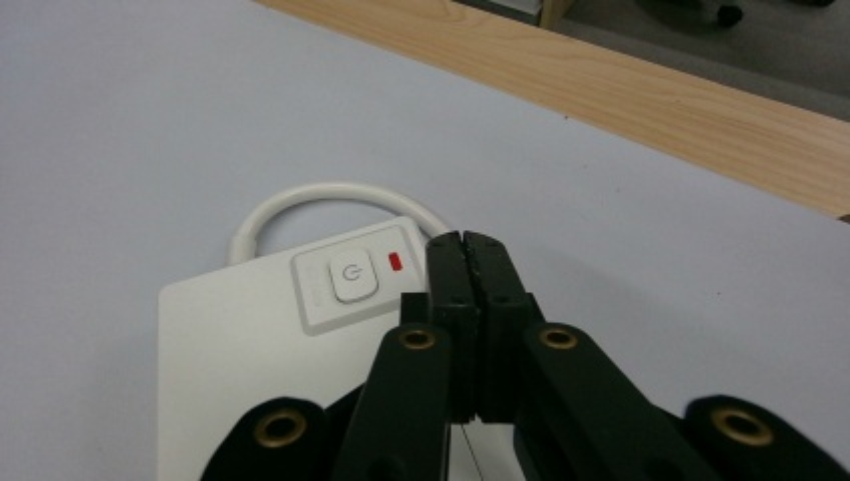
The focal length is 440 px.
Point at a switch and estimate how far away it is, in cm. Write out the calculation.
Location: (351, 271)
Edge pixels: (333, 281), (374, 269)
Span in pixels = √((374 − 333)² + (281 − 269)²) = 43 px
Physical span ≈ 1.3 cm
Depth = focal length × physical span / span in pixels = 440 × 1.3 / 43 = 13.3 cm
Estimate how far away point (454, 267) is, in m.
0.091
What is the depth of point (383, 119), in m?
0.212
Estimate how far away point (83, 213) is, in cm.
18.5
